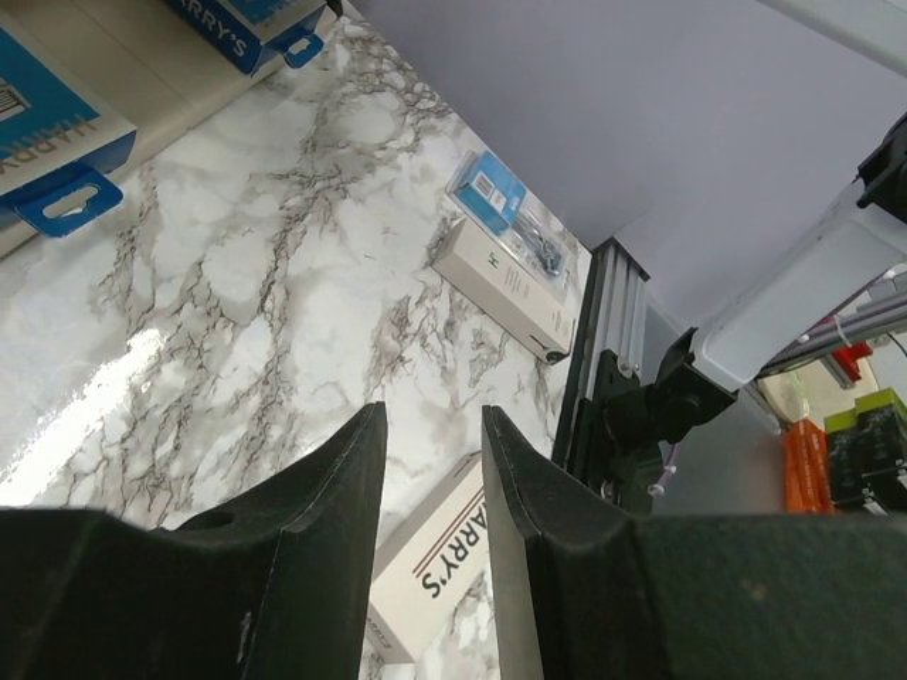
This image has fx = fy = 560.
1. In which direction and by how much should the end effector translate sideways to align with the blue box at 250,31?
Left: 14.8 centimetres
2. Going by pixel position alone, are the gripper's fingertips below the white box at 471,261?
Yes
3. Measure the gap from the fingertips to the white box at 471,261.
About 39.4 centimetres
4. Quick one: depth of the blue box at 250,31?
About 41.0 centimetres
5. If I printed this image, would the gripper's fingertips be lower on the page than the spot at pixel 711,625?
No
